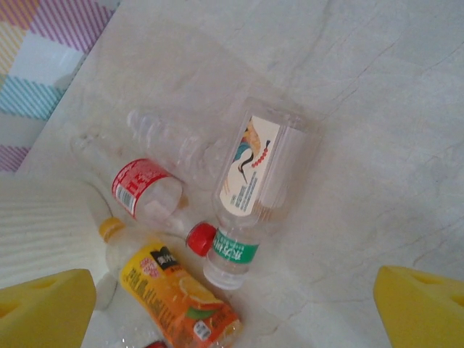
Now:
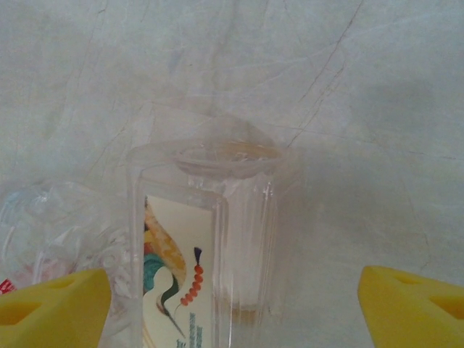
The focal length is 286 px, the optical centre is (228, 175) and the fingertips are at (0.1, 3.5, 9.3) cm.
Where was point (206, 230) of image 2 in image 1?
[275, 133]
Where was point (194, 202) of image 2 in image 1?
[273, 121]
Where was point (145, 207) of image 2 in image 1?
[249, 121]
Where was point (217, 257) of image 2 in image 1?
[275, 145]
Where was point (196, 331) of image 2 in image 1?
[254, 180]
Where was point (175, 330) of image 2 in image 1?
[243, 180]
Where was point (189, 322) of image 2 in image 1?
[252, 176]
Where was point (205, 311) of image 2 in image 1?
[262, 170]
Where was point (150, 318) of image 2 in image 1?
[231, 174]
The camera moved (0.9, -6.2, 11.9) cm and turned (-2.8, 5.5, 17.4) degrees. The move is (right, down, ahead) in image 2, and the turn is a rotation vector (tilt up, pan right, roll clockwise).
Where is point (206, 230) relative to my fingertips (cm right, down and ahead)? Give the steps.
Match in image 1: (275, 133)
Lens distortion: small
Without the rotation = (275, 133) rotated by (2.8, -5.5, -17.4) degrees = (231, 111)
Disparity in y = 111 − 230 = -119 px
Pixels from centre = 111 − 175 = -64 px
Depth = (focal length × move down − pixels from centre × move ahead) / disparity = (286 × (-6.2) − (-64) × 11.9) / (-119) = (-1773.2 − (-761.6)) / (-119) = -1011.6 / (-119) = 8.5 cm
Right of the camera = (x − centre x) × depth / focal length = (206 − 228) × 8.5 / 286 = -0.7 cm
Down from the camera = (y − centre y) × depth / focal length = (230 − 175) × 8.5 / 286 = 1.6 cm
Offset = (right, down, depth) − fingertips = (-0.7, 1.6, 8.5) − (0.1, 3.5, 9.3) = (-0.8, -1.9, -0.8) cm
Between the fingers? no
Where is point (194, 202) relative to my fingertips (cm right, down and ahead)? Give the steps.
Match in image 1: (273, 121)
Lens distortion: small
Without the rotation = (273, 121) rotated by (2.8, -5.5, -17.4) degrees = (226, 100)
Disparity in y = 100 − 202 = -102 px
Pixels from centre = 100 − 175 = -75 px
Depth = (focal length × move down − pixels from centre × move ahead) / disparity = (286 × (-6.2) − (-75) × 11.9) / (-102) = (-1773.2 − (-892.5)) / (-102) = -880.7 / (-102) = 8.6 cm
Right of the camera = (x − centre x) × depth / focal length = (194 − 228) × 8.6 / 286 = -1.0 cm
Down from the camera = (y − centre y) × depth / focal length = (202 − 175) × 8.6 / 286 = 0.8 cm
Offset = (right, down, depth) − fingertips = (-1.0, 0.8, 8.6) − (0.1, 3.5, 9.3) = (-1.1, -2.7, -0.7) cm
Between the fingers? no
